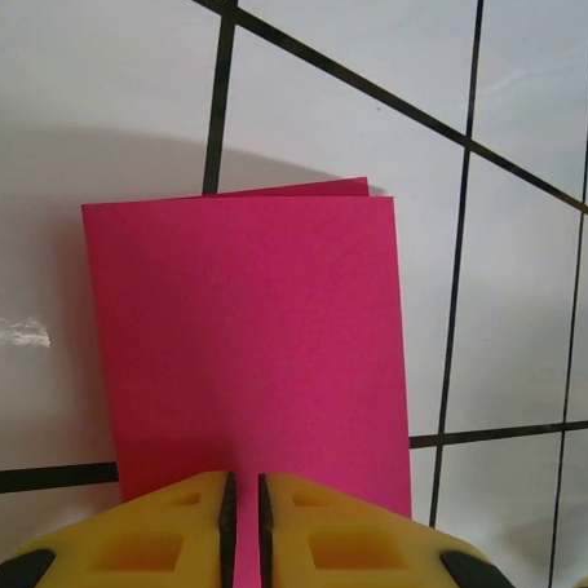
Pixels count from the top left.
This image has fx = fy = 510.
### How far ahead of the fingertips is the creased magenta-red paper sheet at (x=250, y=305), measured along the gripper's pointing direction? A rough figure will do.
0.03m

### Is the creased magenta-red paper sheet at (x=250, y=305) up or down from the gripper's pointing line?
up

